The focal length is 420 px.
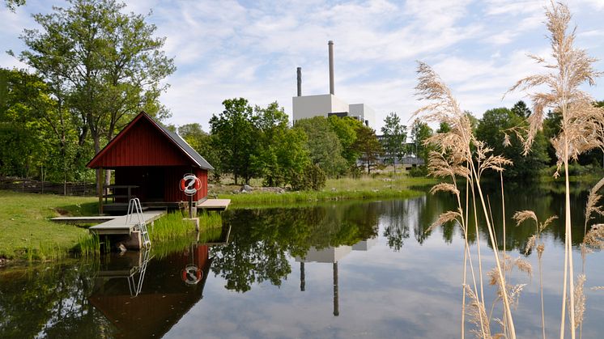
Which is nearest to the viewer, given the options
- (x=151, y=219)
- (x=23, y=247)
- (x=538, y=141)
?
(x=23, y=247)

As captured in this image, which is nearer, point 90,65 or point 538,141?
point 90,65

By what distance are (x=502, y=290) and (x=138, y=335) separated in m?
5.48

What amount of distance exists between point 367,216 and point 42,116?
22098mm

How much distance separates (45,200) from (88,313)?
16.0 meters

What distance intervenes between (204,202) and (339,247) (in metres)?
8.53

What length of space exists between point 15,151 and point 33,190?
822 centimetres

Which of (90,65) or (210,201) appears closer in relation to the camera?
(210,201)

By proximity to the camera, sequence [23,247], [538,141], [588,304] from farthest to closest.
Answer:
1. [538,141]
2. [23,247]
3. [588,304]

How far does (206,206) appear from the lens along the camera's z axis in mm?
18609

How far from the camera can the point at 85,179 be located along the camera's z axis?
29.5 metres

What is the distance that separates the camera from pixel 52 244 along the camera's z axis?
38.2 ft

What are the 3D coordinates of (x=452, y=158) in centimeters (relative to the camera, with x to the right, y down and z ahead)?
(138, -10, 383)

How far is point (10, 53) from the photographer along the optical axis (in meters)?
25.4

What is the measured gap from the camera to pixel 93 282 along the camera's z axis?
937cm

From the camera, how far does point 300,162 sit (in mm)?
38625

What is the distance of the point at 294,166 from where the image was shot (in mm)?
38344

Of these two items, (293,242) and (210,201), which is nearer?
(293,242)

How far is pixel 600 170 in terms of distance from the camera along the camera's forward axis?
48656mm

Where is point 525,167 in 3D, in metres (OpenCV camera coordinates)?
(29.23, -0.32, 54.59)

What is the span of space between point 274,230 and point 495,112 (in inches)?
2072

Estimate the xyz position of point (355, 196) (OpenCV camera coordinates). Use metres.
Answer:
(4.21, 2.09, 32.59)

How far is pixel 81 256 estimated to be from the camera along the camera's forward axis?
467 inches
